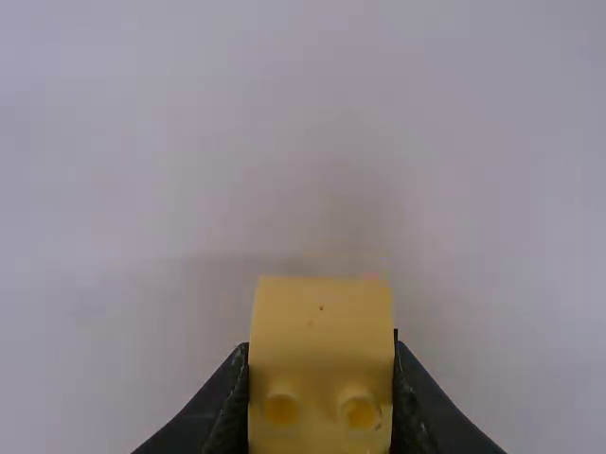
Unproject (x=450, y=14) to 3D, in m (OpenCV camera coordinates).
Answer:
(0.045, -0.070, 0.118)

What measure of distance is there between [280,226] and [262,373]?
0.174 ft

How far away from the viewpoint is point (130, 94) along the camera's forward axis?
127 millimetres

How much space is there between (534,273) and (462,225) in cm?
2.7

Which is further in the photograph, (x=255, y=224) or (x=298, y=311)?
(x=255, y=224)

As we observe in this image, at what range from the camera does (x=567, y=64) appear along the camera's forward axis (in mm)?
115

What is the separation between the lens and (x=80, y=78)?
129 millimetres

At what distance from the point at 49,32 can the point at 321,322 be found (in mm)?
139

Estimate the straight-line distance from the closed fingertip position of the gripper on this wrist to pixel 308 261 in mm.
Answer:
37

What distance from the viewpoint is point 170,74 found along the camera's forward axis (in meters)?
0.13

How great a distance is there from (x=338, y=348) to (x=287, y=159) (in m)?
0.07

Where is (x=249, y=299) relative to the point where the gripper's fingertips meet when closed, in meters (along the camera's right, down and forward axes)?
(-0.021, -0.011, 0.030)

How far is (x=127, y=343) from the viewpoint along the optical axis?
0.422 feet

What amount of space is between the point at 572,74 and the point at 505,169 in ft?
0.12

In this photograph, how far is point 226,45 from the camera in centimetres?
12.4

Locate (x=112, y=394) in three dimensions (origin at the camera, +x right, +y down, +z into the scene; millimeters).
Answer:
(-70, 58, 129)

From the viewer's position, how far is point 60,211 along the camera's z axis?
130 mm

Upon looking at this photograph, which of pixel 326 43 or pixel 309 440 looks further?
pixel 326 43

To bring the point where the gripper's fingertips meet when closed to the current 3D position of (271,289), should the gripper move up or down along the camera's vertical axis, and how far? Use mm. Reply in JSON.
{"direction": "up", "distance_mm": 20}

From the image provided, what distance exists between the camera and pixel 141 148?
0.13m

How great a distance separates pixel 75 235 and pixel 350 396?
111 mm

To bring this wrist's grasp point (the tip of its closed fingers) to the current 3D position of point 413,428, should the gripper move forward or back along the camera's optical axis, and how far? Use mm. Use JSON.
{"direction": "back", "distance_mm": 31}

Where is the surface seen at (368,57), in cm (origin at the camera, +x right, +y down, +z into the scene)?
(1.9, -5.7, 12.0)

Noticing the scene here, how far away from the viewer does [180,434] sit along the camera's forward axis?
5.5cm

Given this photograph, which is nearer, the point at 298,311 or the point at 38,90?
the point at 298,311
